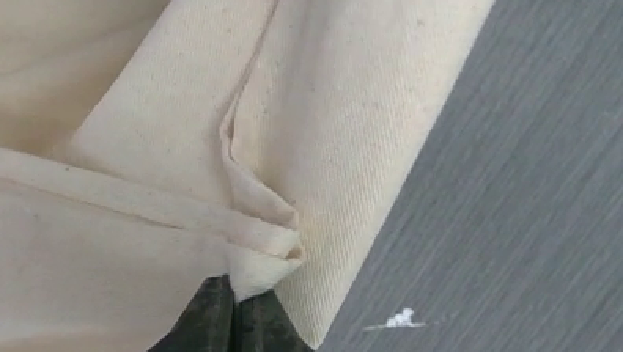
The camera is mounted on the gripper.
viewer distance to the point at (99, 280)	19.7 cm
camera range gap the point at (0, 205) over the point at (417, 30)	2.9 cm
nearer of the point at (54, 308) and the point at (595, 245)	The point at (54, 308)
